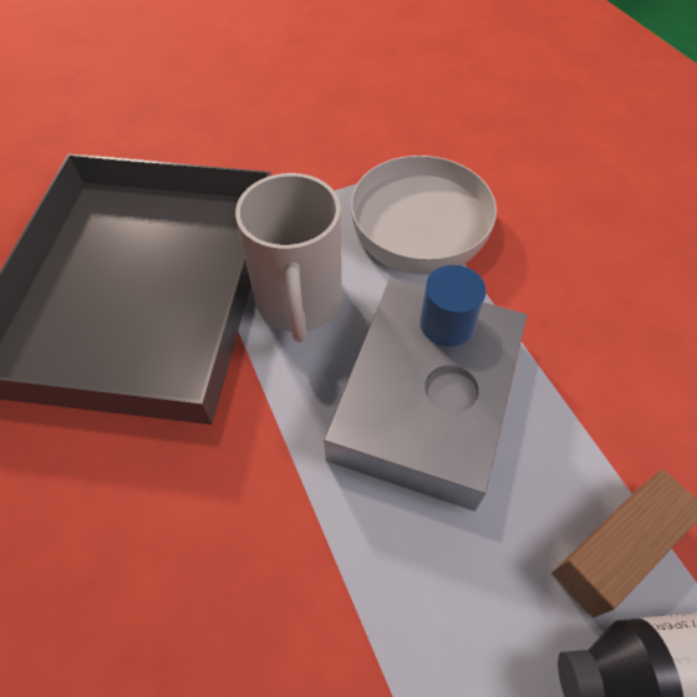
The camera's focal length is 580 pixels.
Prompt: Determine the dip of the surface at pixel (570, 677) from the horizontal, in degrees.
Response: Roughly 89°

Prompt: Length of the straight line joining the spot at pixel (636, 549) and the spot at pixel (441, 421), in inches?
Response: Roughly 5.5 inches

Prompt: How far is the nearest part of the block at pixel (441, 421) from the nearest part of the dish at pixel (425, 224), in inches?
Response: Roughly 1.3 inches

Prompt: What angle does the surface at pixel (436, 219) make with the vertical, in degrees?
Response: Roughly 90°

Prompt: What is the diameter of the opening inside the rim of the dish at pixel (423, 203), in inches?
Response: Roughly 5.0 inches

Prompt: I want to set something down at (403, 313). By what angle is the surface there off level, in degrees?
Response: Roughly 0°

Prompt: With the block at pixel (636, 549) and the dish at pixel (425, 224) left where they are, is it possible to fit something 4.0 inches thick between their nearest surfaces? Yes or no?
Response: Yes

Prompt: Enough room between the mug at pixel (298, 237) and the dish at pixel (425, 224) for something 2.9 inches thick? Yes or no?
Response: No

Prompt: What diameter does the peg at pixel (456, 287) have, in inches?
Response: Roughly 1.6 inches

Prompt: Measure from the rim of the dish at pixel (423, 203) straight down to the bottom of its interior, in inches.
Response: Roughly 0.8 inches

